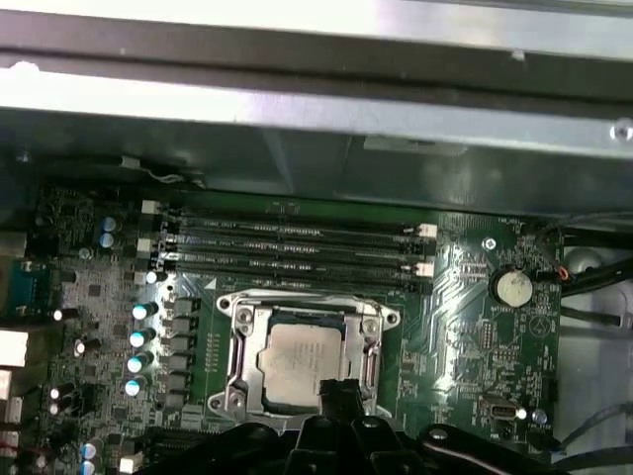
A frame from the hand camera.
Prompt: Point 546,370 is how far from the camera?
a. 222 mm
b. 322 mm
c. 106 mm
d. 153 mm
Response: a.

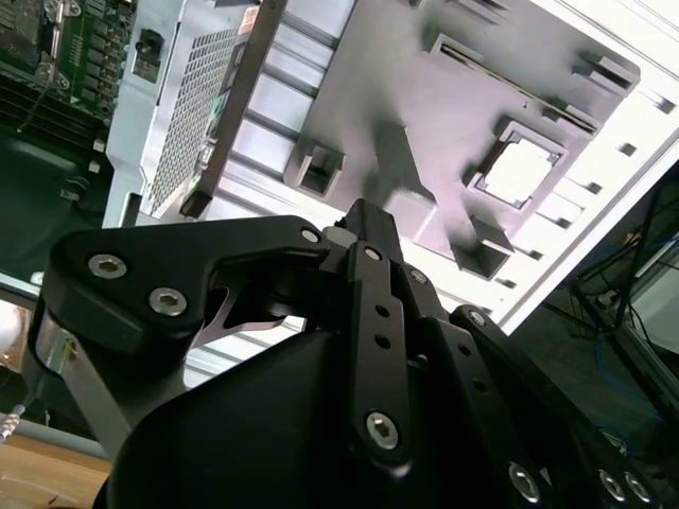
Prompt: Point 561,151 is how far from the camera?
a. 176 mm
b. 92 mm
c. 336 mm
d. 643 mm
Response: c.

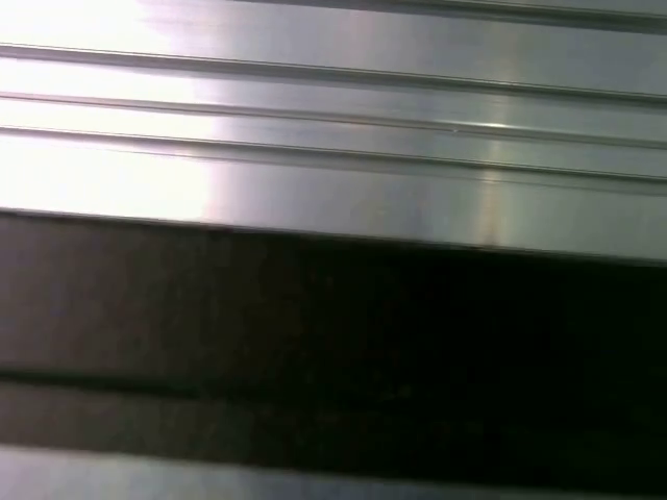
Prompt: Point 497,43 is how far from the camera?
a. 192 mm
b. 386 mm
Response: a.

